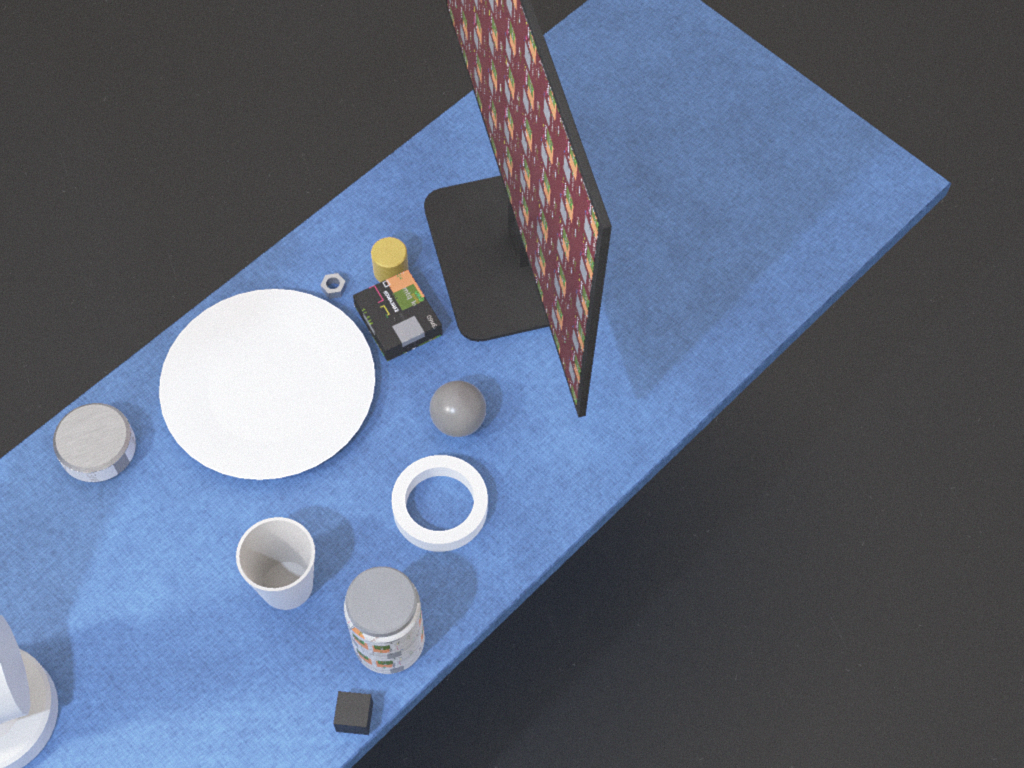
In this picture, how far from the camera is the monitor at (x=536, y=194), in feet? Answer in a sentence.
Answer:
In camera coordinates, the monitor at (x=536, y=194) has a depth of 4.8 ft.
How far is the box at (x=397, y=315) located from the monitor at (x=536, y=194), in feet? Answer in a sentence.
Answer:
From the box at (x=397, y=315) to the monitor at (x=536, y=194) it is 1.0 ft.
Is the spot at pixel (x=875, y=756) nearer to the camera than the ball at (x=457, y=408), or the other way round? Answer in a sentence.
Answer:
Checking the ball at (x=457, y=408) against the spot at pixel (x=875, y=756), the one with less depth is the ball at (x=457, y=408).
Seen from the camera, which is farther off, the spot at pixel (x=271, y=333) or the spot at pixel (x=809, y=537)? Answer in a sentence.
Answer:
Comparing how far the spot at pixel (x=271, y=333) and the spot at pixel (x=809, y=537) are from the camera, the farther is the spot at pixel (x=809, y=537).
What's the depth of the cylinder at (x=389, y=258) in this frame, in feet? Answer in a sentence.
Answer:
The cylinder at (x=389, y=258) lies at roughly 5.6 ft from the camera.
